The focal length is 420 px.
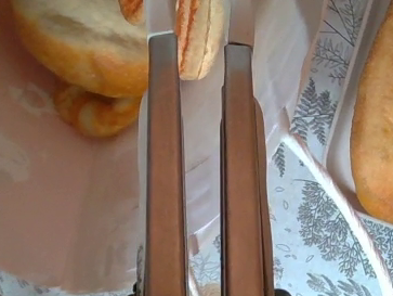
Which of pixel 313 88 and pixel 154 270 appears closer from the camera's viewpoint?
pixel 154 270

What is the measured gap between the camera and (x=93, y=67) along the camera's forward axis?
249 mm

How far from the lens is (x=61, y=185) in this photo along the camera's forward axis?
0.244 m

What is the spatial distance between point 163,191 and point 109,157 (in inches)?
7.51

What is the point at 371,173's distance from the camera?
0.235 meters

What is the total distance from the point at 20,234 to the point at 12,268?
19 mm

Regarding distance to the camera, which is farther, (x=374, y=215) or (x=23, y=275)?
(x=374, y=215)

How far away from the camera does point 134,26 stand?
23.4 cm

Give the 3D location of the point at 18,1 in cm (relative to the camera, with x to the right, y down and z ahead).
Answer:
(-10.7, -8.7, 25.5)

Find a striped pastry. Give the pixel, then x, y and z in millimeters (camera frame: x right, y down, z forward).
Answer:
[195,27], at (0, -40, 145)

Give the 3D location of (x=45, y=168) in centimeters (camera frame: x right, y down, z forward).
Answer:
(-8.9, 1.2, 24.6)

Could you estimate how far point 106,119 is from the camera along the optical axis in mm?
276

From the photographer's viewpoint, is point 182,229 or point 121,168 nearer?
point 182,229

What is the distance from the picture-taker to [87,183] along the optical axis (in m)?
0.254

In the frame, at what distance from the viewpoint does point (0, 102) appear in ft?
0.840

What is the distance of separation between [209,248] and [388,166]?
16.9 cm

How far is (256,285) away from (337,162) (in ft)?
0.735

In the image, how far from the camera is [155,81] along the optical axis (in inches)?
3.75
